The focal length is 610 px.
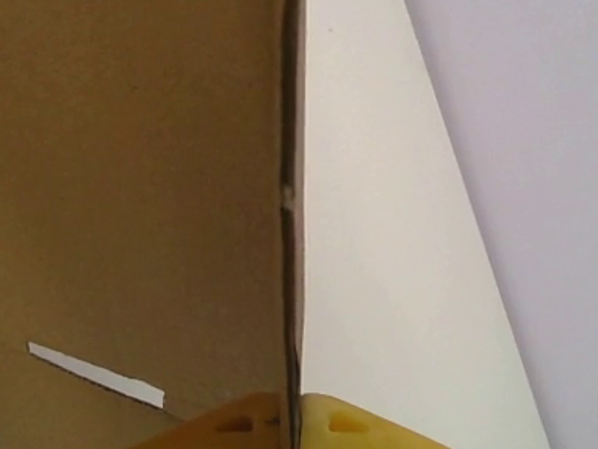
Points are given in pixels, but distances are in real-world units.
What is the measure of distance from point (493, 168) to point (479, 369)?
160mm

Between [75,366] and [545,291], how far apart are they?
0.445 metres

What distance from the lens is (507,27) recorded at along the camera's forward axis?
1.411 feet

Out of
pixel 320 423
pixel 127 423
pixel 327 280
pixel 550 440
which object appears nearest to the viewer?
pixel 320 423

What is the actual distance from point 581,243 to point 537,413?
183 mm

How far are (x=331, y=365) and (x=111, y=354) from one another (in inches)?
7.88

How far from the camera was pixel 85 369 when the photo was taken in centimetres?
16.1

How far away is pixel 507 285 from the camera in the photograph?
1.752 feet

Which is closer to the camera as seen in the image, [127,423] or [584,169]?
[127,423]

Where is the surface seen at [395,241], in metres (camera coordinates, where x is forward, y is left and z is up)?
(0.406, -0.063, -0.011)

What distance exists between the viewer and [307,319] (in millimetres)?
329

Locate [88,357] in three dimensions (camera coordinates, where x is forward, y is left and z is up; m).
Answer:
(0.159, 0.055, -0.034)

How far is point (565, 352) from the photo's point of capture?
53.7 centimetres

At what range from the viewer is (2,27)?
131 millimetres

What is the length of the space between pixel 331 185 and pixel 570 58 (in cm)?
20.1

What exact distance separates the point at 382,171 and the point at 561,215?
170 millimetres

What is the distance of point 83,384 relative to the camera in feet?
0.535

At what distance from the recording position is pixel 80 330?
0.513 ft

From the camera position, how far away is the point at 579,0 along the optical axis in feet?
1.303

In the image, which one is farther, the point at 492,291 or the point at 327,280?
the point at 492,291

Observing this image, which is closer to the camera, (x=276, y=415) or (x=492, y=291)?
(x=276, y=415)

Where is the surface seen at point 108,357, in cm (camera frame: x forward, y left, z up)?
(15.6, 4.8, -3.4)

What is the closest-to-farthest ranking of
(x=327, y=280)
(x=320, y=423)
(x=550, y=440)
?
(x=320, y=423) → (x=327, y=280) → (x=550, y=440)
